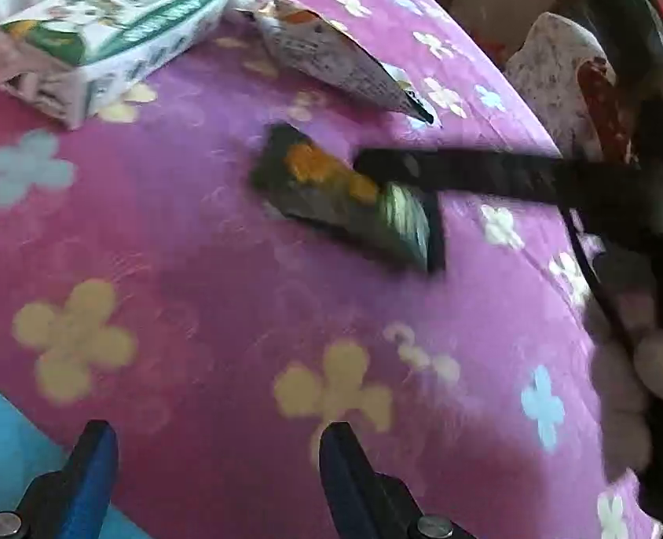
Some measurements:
Prompt: How far back from the lens is the point @ (107, 25) (millimeters)? Roughly is fine. Tell me briefly.
Response: The point @ (107, 25) sits about 160 mm away.

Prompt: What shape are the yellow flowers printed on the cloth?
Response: They are simple flowers with rounded petals.

Prompt: Distance of point (170, 237) from the lens (millimeters)? Roughly is fine. Tell me briefly.
Response: It's about 167 mm away.

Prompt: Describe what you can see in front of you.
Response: A surface covered with a pink and purple flowered cloth lies below your gripper's two dark fingers. A blurry dark packet with orange and green markings is near the middle, touched or held by a black tool that a hand on the right is holding. More packaging, including a green and white one, sits towards the top left.

